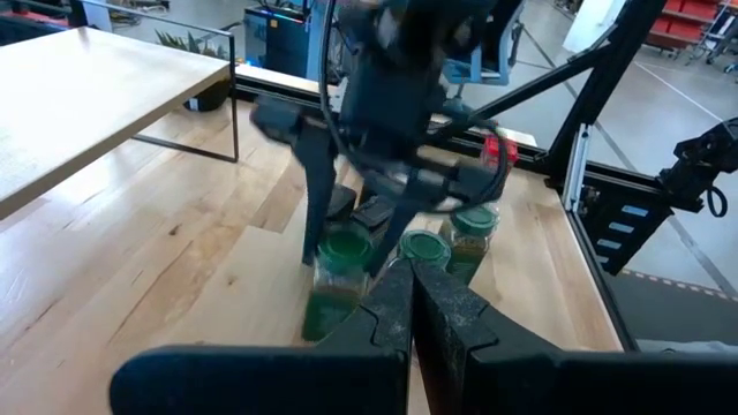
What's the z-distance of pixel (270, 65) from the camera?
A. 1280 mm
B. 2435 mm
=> B
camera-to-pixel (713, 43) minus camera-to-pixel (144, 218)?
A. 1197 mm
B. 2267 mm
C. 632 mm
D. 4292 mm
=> D
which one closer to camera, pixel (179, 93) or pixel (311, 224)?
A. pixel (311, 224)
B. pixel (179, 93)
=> A
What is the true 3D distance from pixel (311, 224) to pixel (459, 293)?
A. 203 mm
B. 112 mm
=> A
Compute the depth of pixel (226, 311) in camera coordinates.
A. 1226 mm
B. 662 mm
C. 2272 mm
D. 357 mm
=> D
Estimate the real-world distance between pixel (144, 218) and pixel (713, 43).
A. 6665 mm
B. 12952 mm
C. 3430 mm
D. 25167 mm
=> A
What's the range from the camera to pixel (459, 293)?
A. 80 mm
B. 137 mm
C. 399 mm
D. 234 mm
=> A
